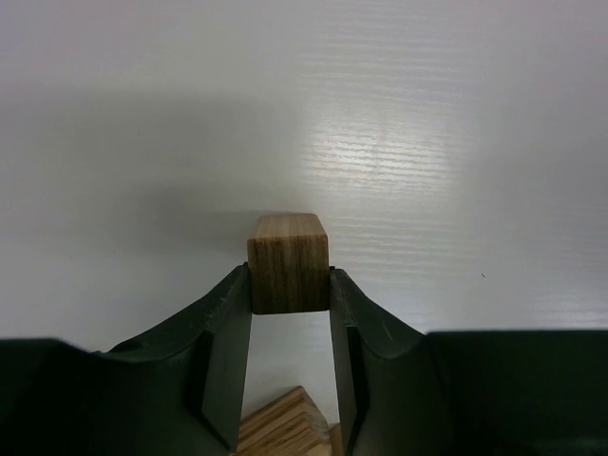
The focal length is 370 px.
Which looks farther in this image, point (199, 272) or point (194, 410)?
point (199, 272)

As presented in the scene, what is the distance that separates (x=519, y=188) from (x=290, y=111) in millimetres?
129

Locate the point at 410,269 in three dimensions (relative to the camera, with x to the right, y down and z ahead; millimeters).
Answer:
(56, 22, 203)

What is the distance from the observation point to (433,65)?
0.604 ft

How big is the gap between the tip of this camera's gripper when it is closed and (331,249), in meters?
0.053

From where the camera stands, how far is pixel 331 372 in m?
0.211

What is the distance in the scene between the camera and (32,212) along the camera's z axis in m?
0.184

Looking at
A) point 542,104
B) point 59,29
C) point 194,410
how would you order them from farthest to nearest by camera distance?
point 542,104
point 59,29
point 194,410

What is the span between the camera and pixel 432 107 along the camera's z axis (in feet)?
0.617

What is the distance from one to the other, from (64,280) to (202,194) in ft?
0.282

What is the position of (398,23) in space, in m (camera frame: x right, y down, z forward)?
(0.044, -0.100, 0.179)

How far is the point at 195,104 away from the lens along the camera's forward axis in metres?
0.180

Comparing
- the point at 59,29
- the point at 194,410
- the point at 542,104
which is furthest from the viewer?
the point at 542,104

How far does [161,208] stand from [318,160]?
8.4 cm

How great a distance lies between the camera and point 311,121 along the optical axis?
18.5 centimetres

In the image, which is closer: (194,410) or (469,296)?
(194,410)

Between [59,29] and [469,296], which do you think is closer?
[59,29]

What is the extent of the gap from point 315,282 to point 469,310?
4.57 inches

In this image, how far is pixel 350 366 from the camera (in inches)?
3.05

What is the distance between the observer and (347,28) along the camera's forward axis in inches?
7.02

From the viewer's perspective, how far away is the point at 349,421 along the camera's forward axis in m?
0.084

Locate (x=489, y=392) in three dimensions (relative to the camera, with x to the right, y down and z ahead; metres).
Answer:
(0.015, 0.014, 0.031)

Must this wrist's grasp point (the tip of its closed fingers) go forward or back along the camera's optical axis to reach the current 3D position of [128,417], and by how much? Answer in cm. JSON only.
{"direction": "back", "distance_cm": 9.6}

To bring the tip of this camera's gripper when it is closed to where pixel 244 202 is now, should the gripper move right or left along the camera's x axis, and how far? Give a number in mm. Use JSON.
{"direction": "left", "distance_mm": 25}

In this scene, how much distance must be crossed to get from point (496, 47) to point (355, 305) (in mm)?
162

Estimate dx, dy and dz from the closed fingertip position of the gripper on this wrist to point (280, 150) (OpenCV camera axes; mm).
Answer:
(-7, -58, 38)

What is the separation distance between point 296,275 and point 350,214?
0.067m
